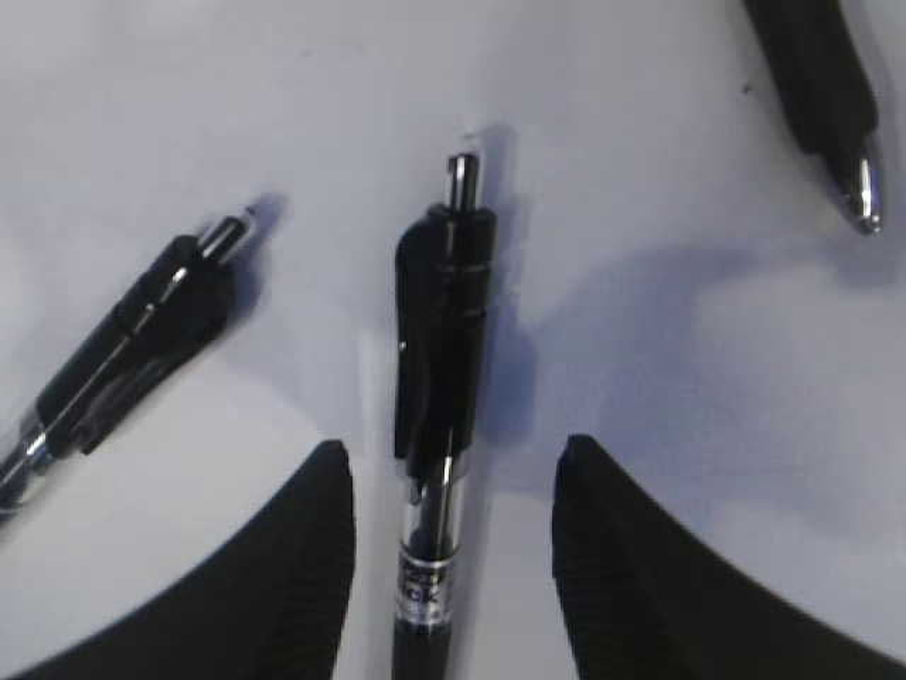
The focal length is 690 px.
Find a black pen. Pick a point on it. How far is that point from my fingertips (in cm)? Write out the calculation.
Where the fingertips would meet: pixel (448, 459), depth ≈ 12.1 cm
Black pen: pixel (174, 310), depth ≈ 11.7 cm
Forward = object depth − fingertip depth = 11.7 − 12.1 = -0.4 cm
Right of the fingertips ≈ -4.6 cm
Down from the fingertips ≈ -2.6 cm
Total distance = √(forward² + right² + down²) = √((-0.4)² + (-4.6)² + (-2.6)²) = 5.3 cm
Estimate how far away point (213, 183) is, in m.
0.118
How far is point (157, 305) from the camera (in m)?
0.116
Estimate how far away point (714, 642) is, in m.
0.064
